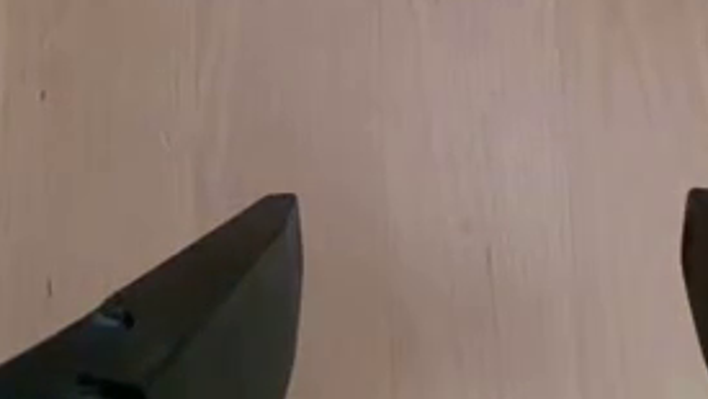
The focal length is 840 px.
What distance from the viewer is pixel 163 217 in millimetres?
208

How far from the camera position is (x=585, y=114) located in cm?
21.3

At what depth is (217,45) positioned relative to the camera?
0.694 feet

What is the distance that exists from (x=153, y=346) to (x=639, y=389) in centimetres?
16.6

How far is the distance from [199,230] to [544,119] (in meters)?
0.091

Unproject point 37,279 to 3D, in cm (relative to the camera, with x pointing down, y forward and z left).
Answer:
(1.8, 20.6, 7.5)

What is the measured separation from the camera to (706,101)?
0.214m

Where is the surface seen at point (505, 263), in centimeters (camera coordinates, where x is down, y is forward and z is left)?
(1.6, 20.9, -3.8)

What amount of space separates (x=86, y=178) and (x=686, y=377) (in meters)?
0.155

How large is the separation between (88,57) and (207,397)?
0.153 m

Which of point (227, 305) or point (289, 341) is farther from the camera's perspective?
point (289, 341)

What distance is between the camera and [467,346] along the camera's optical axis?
8.17 inches

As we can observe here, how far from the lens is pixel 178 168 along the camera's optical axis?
20.9 cm

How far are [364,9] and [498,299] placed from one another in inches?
3.18

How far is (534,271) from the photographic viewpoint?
0.209 m

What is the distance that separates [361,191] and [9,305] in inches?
3.43

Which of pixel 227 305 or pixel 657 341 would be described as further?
pixel 657 341

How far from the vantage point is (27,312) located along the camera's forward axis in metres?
0.205

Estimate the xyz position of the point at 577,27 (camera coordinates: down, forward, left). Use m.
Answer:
(-0.045, 0.214, -0.059)

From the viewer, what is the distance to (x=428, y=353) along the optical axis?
20.7cm

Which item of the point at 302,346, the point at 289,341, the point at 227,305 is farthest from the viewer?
the point at 302,346

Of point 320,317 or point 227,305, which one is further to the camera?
point 320,317

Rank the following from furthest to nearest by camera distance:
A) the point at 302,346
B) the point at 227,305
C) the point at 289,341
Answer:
the point at 302,346
the point at 289,341
the point at 227,305
